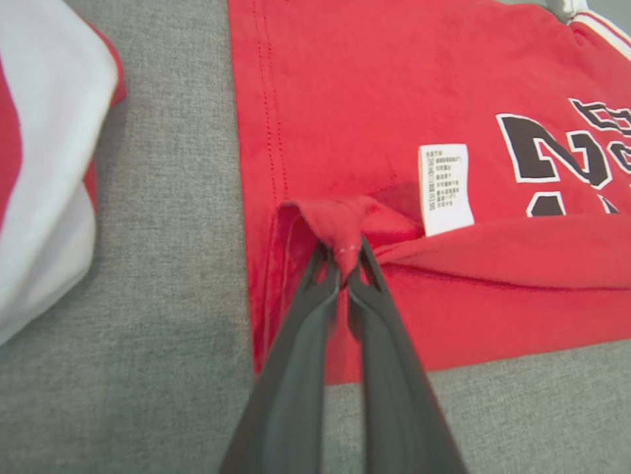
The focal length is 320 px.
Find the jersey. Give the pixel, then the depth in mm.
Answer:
[373, 85], 155 mm

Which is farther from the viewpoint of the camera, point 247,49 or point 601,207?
point 601,207

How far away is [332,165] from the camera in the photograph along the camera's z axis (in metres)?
0.14

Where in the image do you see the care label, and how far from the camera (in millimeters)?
[445,188], 117 millimeters

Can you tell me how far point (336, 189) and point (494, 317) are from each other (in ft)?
0.29

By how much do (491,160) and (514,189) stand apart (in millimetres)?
19

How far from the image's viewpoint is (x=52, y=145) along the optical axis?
90 mm

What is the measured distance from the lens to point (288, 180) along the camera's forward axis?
0.13 meters

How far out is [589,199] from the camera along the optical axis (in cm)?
16.6

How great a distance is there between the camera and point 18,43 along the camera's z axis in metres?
0.10

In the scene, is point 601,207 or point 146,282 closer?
point 146,282

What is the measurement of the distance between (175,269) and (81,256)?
2.8 centimetres

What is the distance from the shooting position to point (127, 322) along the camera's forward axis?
0.10 metres

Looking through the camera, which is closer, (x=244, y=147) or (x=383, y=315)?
(x=383, y=315)

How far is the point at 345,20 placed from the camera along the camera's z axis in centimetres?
16.3

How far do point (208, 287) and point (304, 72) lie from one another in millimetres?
104

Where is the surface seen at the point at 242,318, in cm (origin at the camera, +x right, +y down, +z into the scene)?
(-2.5, 2.8, 11.3)

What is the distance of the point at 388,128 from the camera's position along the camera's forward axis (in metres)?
0.15

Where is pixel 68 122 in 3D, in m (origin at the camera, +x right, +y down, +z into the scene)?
(-0.072, -0.033, 0.093)
